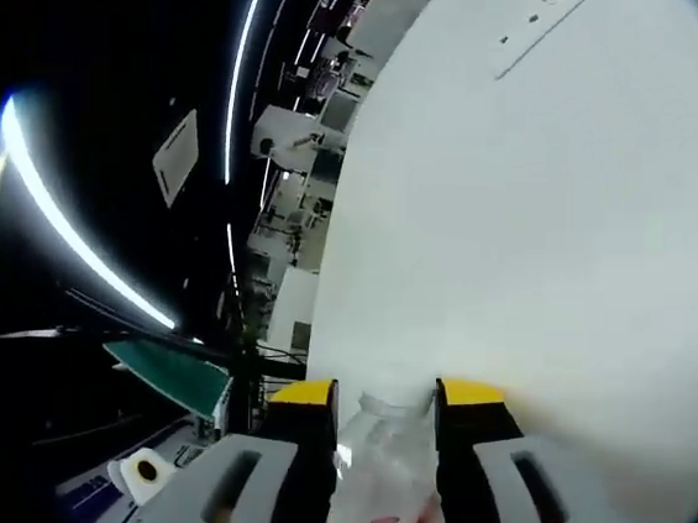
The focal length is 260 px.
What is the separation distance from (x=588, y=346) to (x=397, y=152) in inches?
10.87

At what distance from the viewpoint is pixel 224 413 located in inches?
13.58

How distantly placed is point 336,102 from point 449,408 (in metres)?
2.779

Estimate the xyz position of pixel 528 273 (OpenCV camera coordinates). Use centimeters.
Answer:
(7.2, 0.5, 8.8)

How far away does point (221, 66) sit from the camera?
9.431 ft

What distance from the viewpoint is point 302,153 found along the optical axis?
3.265m

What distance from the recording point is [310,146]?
324.7 centimetres

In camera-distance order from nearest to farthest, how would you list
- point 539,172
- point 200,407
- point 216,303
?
1. point 539,172
2. point 200,407
3. point 216,303

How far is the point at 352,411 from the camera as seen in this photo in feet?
0.708

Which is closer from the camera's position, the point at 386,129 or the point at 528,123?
the point at 528,123

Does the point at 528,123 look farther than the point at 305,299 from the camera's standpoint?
No

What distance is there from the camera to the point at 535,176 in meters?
0.091

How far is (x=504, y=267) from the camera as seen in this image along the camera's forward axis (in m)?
0.101

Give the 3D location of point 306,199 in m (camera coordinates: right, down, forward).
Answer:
(-0.781, -1.123, 4.648)

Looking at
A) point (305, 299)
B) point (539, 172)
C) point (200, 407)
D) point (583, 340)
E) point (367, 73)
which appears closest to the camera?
point (583, 340)

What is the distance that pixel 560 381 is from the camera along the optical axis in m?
0.059

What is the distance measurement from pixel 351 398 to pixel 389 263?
13.4 cm

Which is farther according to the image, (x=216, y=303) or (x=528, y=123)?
(x=216, y=303)

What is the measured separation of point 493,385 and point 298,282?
1.987 m

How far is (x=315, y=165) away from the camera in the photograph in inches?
135.04

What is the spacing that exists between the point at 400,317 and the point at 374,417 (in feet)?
0.293

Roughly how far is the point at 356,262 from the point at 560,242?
25.2 cm

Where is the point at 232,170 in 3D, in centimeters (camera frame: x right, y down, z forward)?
(-253.8, -193.2, 497.0)
